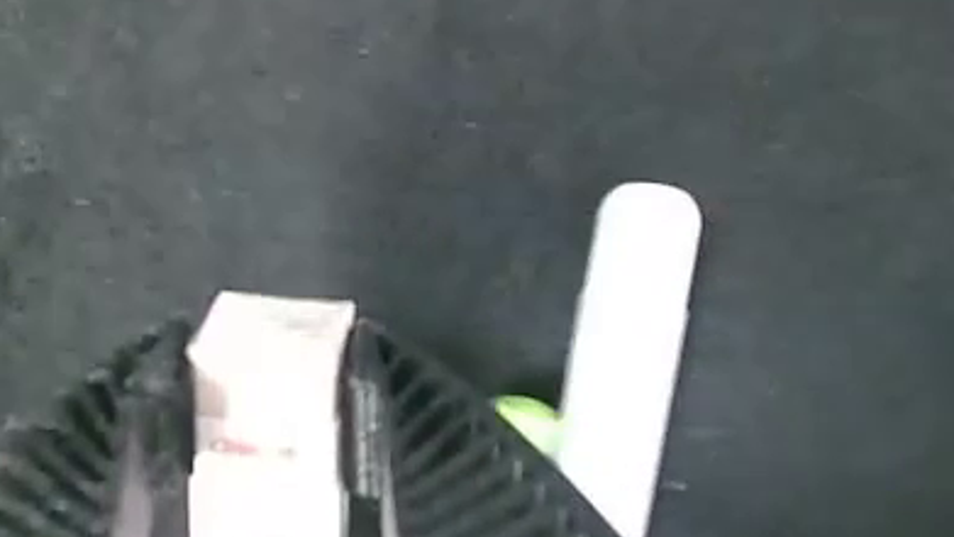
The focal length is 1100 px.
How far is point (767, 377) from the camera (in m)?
0.156
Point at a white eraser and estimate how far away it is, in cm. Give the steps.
Position in the image: (623, 362)
Edges: (569, 353), (677, 372)
Apparent size = √((677 - 569)² + (372 - 353)²) = 110 px
Actual size ≈ 1.4 cm
Distance from the camera = focal length · actual size / apparent size = 1100 · 1.4 / 110 = 14.0 cm
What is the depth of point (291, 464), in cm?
12.1
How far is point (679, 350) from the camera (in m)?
0.156
